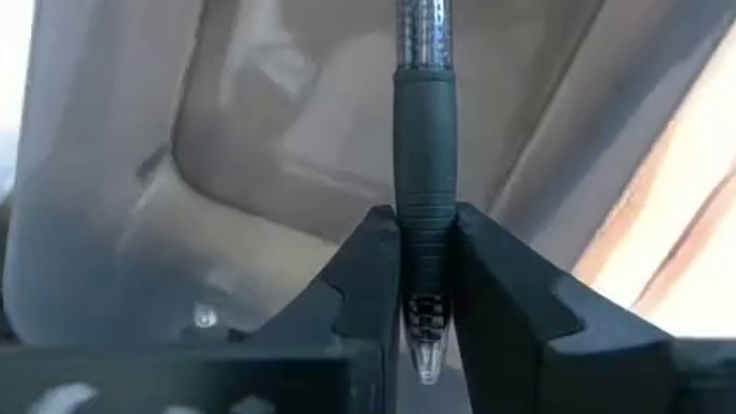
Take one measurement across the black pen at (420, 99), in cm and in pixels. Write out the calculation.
Real size ~ 1.1 cm
Opposite edges: (394, 100), (456, 98)
Size in pixels = sqrt((456 - 394)**2 + (100 - 98)**2) = 62 px
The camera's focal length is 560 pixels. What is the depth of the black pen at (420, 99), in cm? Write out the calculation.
Depth = focal length * real size / size in pixels = 560 * 1.1 / 62 = 9.9 cm
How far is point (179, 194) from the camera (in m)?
0.221
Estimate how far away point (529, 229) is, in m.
0.223
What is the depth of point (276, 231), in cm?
22.6
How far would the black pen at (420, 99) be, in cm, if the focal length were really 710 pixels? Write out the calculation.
Depth = focal length * real size / size in pixels = 710 * 1.1 / 62 = 12.6 cm
